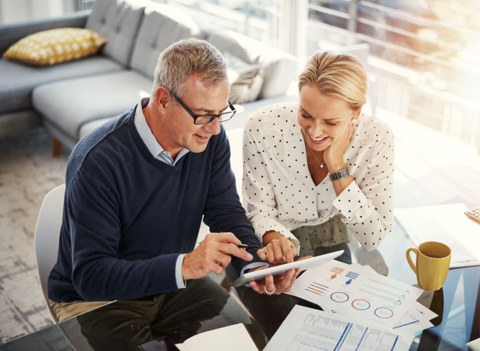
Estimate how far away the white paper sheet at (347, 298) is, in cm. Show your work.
Endpoints: (300, 275), (410, 306)
Actual size ≈ 27.6 cm
Apparent size = sqrt((410 - 300)^2 + (306 - 275)^2) = 114 px
Focal length ≈ 560 px
Distance = focal length * actual size / apparent size = 560 * 27.6 / 114 = 135.6 cm
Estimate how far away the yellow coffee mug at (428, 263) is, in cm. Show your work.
Endpoints: (428, 241), (428, 291)
Actual size ≈ 12.1 cm
Apparent size = 291 - 241 = 50 px
Distance = focal length * actual size / apparent size = 560 * 12.1 / 50 = 135.5 cm
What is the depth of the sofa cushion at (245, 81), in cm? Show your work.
Endpoints: (233, 55), (233, 104)
Actual size ≈ 25.8 cm
Apparent size = 104 - 55 = 49 px
Distance = focal length * actual size / apparent size = 560 * 25.8 / 49 = 294.9 cm
